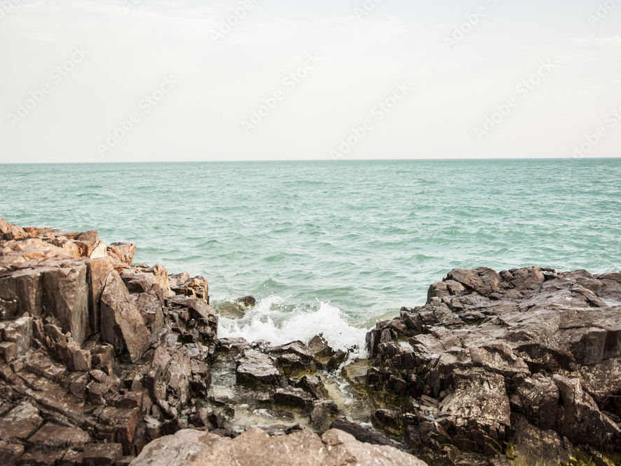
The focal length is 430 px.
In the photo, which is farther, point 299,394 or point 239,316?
point 239,316

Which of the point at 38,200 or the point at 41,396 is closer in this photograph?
the point at 41,396

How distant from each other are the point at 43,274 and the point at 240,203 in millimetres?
34312

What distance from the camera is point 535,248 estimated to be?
21.9 metres

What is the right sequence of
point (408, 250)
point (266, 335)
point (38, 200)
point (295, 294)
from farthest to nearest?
point (38, 200) → point (408, 250) → point (295, 294) → point (266, 335)

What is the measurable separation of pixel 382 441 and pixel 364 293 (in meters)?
9.00

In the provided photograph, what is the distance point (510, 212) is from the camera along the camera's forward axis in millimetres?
32863

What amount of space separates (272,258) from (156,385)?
1321cm

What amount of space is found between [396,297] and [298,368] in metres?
6.61

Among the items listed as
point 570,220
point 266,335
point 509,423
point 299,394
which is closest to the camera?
point 509,423

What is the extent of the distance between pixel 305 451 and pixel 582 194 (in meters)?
47.7

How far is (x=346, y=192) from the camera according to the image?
5280 centimetres

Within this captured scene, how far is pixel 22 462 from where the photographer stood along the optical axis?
6.39 m

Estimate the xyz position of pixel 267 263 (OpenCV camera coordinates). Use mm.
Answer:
(-2062, 1480, 20642)

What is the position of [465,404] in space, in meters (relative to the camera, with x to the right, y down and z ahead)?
(2.80, 3.10, 7.61)

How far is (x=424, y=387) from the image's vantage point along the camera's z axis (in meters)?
8.68

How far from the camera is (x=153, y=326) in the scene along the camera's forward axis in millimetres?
10326

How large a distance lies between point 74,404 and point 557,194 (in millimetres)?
49173

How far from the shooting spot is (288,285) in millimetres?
17468

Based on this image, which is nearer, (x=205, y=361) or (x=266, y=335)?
(x=205, y=361)

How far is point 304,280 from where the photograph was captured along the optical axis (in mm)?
18139

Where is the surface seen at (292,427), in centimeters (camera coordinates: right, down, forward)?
(-33, 357, 783)

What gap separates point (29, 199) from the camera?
43.3 metres
